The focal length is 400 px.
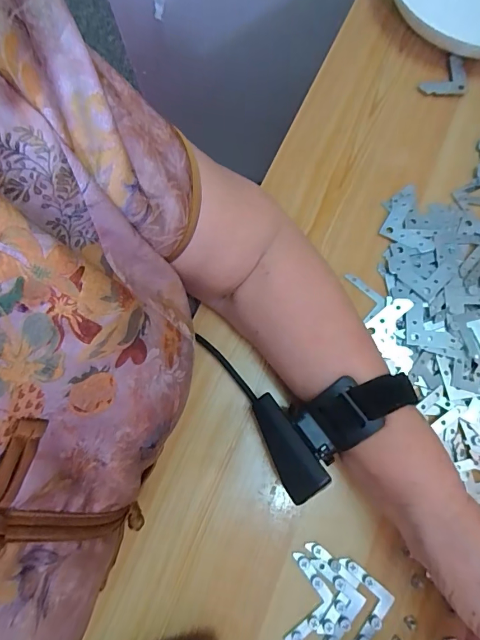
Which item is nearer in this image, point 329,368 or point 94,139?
point 94,139

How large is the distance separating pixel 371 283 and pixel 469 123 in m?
0.204

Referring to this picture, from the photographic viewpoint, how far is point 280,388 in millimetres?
317

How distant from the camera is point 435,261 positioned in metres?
0.343

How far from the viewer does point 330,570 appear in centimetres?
28.5

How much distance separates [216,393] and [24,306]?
19.1 cm

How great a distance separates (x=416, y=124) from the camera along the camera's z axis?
39.0 centimetres

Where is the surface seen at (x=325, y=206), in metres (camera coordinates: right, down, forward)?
(0.081, -0.109, 0.379)

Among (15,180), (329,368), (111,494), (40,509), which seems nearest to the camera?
(15,180)

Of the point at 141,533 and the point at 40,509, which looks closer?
the point at 40,509

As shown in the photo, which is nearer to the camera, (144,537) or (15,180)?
(15,180)

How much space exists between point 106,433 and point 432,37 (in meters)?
0.475

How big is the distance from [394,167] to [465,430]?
0.239 m

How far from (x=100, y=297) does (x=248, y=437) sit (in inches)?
7.57

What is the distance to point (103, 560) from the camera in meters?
0.212

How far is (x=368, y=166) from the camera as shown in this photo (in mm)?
380

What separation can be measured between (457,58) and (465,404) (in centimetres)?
35.3

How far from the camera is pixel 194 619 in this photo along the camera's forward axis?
0.277m

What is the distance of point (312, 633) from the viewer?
27.7cm

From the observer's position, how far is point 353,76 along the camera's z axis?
0.441 meters

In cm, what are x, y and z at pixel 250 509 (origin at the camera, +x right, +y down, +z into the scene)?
(0.7, 13.8, 29.8)

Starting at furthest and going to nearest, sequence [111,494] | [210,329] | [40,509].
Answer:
[210,329] > [111,494] > [40,509]

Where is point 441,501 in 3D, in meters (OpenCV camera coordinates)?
(0.107, 0.096, 0.219)
